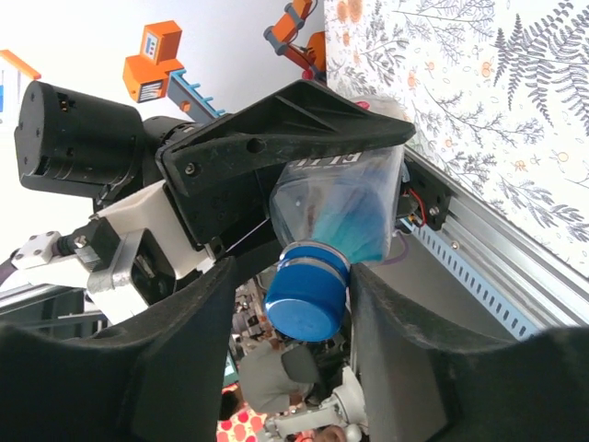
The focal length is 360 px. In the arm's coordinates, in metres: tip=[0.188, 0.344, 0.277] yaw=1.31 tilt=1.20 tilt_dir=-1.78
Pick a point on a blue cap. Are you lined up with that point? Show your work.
Blue cap: pixel (308, 296)
Spot straight below the gripper: (365, 241)
Error right in the image ≈ 0.022 m, ignoring height (the point only appears left of the landing spot because of the viewpoint)
Error up in the image ≈ 0.016 m, ignoring height (the point only appears below the landing spot because of the viewpoint)
Image right, in the arm's axes = (cos(yaw), sin(yaw)) = (cos(1.31), sin(1.31)) = (0.258, 0.966)
Image up, in the arm's axes = (-sin(yaw), cos(yaw)) = (-0.966, 0.258)
Move = error right × image right + error up × image up = 0.022 × (0.258, 0.966) + 0.016 × (-0.966, 0.258) = (-0.010, 0.025) m
Target = tip + move = (0.188, 0.344) + (-0.010, 0.025) = (0.178, 0.369) m
Length of the move = √((-0.010)² + 0.025²) = 0.027 m
Lined up (within 0.02 m)? 0.027 ≥ 0.02, so no
